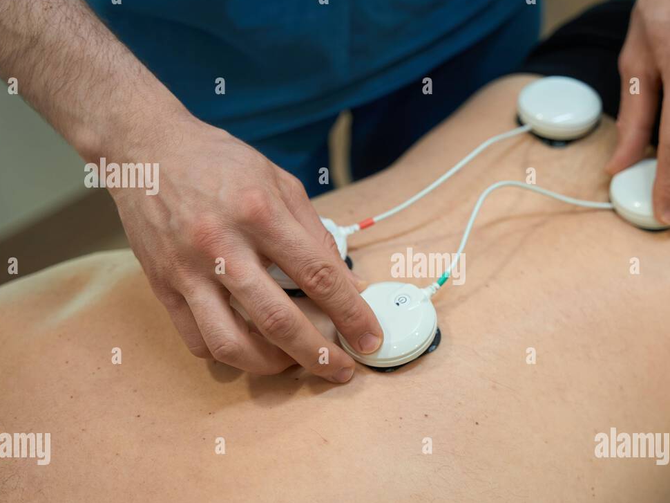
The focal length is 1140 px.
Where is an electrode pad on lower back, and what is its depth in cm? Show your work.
Position in the image: (398, 324)
Edges: (382, 367), (413, 285)
Size in the image = sqrt((413 - 382)^2 + (367 - 285)^2) = 88 px
Real size: about 4.8 cm
Depth = focal length * real size / size in the image = 1140 * 4.8 / 88 = 62.2 cm
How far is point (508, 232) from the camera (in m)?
0.700
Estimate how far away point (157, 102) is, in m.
0.609
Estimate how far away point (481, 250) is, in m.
0.691
